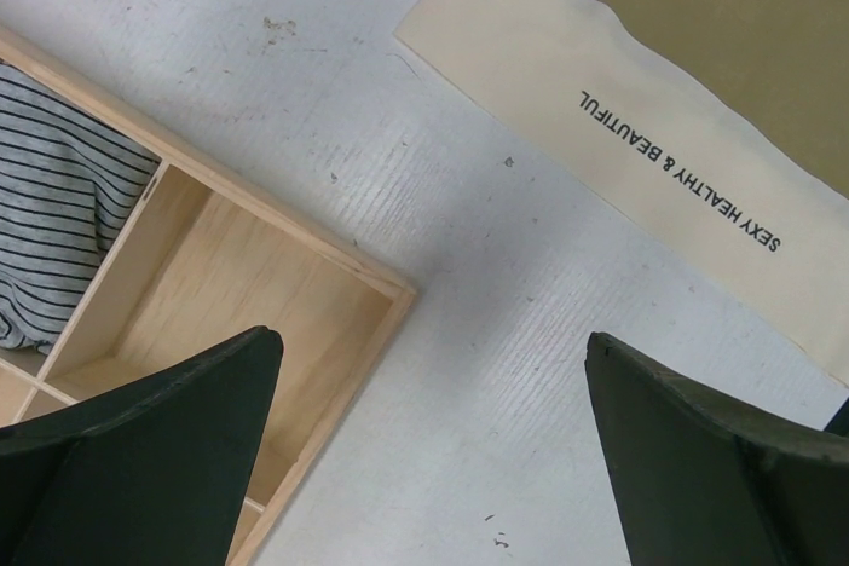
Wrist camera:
[request] quick check: the wooden tray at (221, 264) left or right of the tool tip
[reply] Left
[request] How far must the jaws travel forward to reach the level of the fabric at (546, 61)?
[reply] 0.163 metres
[request] how far in front of the tool tip is the wooden tray, along the approach
[reply] 0.086 metres
[request] Is the fabric at (546, 61) positioned to the left or right of the gripper in this frame?
[reply] Right
